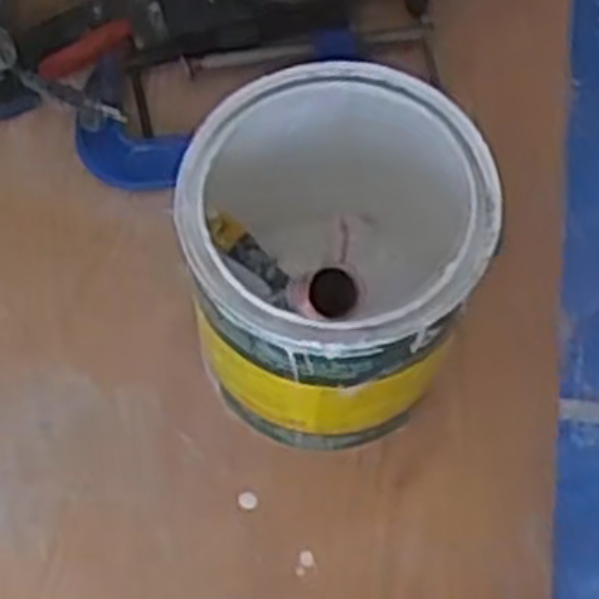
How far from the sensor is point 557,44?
0.898 meters

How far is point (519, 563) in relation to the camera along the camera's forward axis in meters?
0.728

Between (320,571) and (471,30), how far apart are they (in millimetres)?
420

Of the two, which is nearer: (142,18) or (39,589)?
(39,589)

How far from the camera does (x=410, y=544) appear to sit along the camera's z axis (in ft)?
2.408

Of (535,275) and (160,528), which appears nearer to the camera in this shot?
(160,528)

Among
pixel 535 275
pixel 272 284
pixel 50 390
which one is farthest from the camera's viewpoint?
pixel 535 275

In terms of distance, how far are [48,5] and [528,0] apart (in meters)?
0.362

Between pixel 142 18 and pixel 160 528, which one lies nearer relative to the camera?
pixel 160 528

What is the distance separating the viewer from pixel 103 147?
0.807m

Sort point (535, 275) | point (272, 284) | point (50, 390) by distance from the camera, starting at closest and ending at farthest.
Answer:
point (272, 284)
point (50, 390)
point (535, 275)

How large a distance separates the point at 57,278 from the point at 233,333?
0.228 meters

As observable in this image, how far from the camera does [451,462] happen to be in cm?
75.7

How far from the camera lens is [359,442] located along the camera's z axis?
29.59 inches

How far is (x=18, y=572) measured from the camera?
2.348 feet

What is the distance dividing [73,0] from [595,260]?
0.846m

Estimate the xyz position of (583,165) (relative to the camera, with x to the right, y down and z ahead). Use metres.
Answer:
(0.364, -0.174, 1.526)

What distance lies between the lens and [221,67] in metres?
0.836

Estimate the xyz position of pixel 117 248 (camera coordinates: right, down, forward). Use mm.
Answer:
(-126, -35, 787)

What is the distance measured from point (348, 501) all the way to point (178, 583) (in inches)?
4.71

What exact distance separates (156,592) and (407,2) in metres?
0.464

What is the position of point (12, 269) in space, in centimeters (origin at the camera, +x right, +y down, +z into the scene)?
(-19.9, -2.1, 78.2)

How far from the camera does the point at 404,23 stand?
888mm
